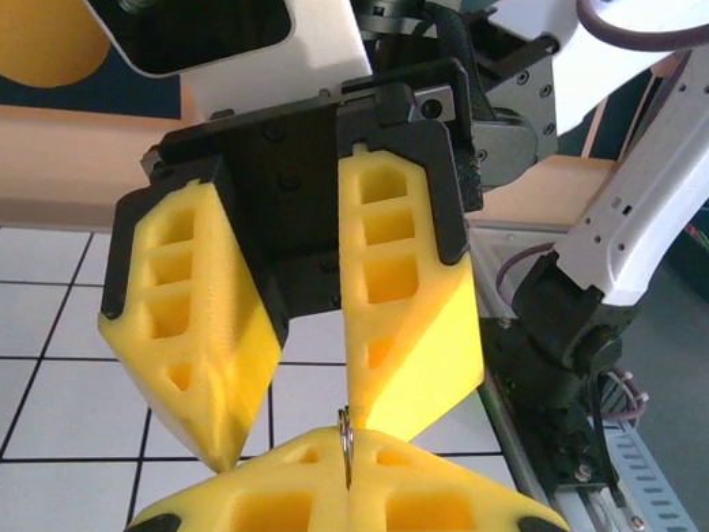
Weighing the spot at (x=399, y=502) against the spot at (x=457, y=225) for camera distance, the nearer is the spot at (x=399, y=502).
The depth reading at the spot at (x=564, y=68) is 24.6 cm.
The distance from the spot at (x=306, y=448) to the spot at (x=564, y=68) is 22.6 cm.
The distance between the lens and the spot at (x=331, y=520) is 6.4 cm.
